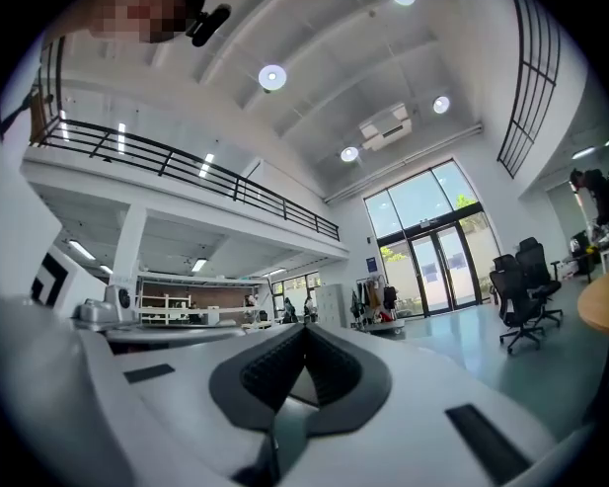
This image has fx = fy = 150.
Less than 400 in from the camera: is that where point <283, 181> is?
Yes.
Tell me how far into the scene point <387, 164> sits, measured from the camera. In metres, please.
The camera is 4.44 m from point <387, 164>.
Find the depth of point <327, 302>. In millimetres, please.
Maybe 4895 mm.
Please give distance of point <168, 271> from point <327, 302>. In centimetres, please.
Best guess: 608 cm.
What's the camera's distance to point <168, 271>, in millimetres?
Looks like 4438 mm.
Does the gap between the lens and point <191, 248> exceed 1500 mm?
Yes.
